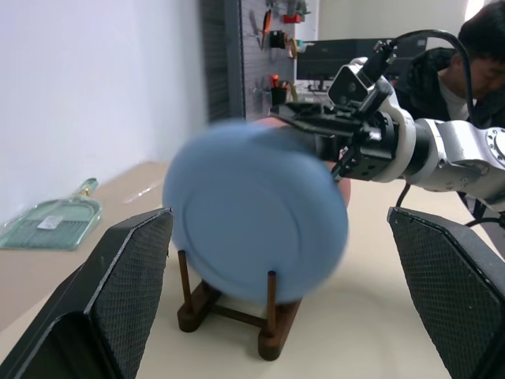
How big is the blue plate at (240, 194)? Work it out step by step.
Physical span: about 17.4 cm
Opposite edges: (195, 139), (316, 286)
Apparent span = sqrt((316 - 195)^2 + (286 - 139)^2) = 190 px
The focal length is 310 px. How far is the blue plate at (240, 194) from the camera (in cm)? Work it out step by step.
Depth = focal length * physical span / apparent span = 310 * 17.4 / 190 = 28.4 cm
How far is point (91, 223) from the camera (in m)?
0.552
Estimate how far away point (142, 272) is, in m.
0.076
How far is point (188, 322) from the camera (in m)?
0.333
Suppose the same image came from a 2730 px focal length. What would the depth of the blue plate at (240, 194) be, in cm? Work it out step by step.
Depth = focal length * physical span / apparent span = 2730 * 17.4 / 190 = 250.0 cm
